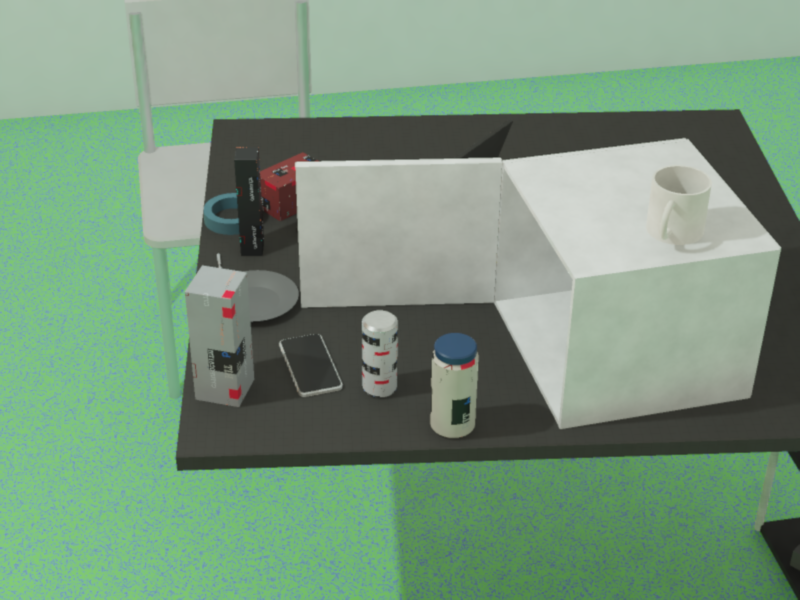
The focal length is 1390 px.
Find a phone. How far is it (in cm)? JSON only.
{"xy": [310, 365], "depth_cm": 218.7}
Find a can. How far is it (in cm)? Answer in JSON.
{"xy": [379, 353], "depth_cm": 208.1}
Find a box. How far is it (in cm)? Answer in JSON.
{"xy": [220, 335], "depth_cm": 204.1}
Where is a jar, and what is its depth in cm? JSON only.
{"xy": [454, 385], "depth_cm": 199.7}
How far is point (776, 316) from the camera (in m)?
2.318
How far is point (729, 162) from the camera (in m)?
2.733
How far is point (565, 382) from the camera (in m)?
2.029
